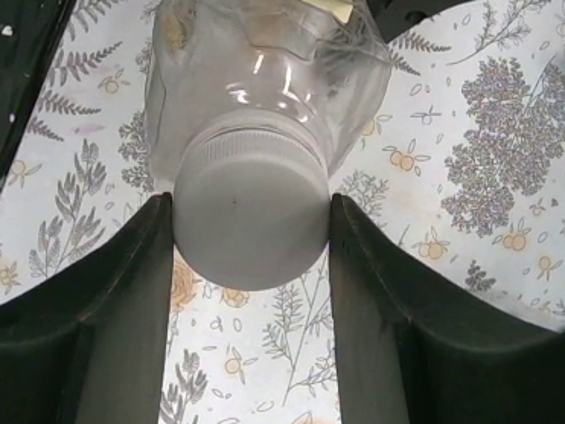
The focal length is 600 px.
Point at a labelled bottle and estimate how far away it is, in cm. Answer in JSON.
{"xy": [270, 61], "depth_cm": 19.0}
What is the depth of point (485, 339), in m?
0.07
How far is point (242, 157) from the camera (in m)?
0.14
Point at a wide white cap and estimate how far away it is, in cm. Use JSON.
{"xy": [250, 186], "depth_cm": 14.4}
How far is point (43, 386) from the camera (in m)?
0.05
